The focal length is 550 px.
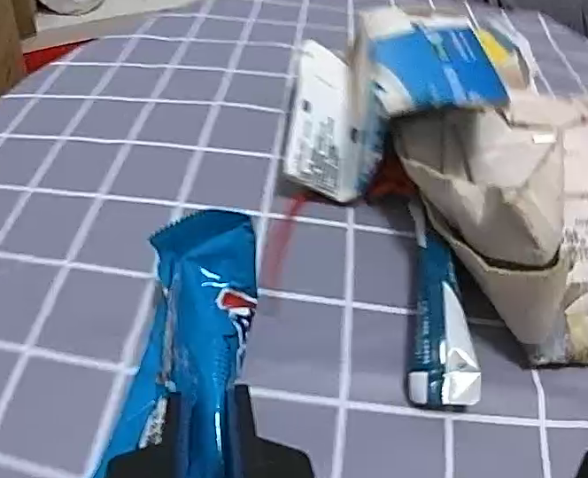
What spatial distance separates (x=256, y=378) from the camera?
0.528 feet

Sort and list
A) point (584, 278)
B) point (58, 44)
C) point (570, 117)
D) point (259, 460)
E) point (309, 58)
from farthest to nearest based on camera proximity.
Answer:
point (58, 44) → point (309, 58) → point (570, 117) → point (584, 278) → point (259, 460)

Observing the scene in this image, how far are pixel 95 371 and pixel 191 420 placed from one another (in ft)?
0.197

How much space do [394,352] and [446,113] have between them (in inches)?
4.07

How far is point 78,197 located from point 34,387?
9.0cm

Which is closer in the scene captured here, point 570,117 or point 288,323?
point 288,323

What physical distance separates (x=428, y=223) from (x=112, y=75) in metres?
0.195

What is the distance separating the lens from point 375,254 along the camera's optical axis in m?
0.202

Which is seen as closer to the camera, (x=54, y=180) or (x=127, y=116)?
(x=54, y=180)

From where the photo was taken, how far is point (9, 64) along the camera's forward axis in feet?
2.678

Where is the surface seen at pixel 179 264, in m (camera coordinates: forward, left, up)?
(0.135, 0.029, -0.006)

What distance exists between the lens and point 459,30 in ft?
0.705

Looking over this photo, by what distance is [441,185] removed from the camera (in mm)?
180

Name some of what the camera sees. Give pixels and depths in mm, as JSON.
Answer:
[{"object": "blue snack wrapper", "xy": [201, 316], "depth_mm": 128}, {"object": "checked bench", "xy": [39, 244], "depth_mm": 192}]

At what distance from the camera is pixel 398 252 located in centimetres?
20.4

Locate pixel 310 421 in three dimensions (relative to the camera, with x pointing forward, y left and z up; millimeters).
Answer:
(152, -6, -53)

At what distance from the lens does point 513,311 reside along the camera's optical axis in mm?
165

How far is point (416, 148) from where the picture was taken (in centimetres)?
20.9
